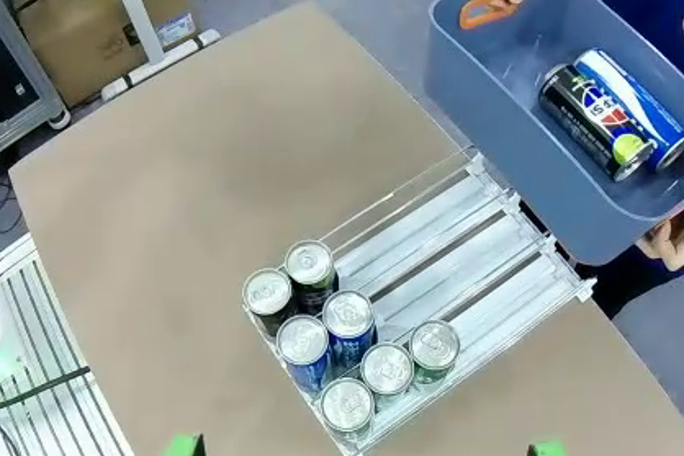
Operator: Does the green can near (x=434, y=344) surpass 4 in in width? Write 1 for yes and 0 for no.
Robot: 0
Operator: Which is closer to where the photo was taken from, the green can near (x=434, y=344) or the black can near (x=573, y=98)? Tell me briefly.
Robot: That's the black can.
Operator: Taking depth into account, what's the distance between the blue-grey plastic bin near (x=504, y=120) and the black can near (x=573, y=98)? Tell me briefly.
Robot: 3.0 in
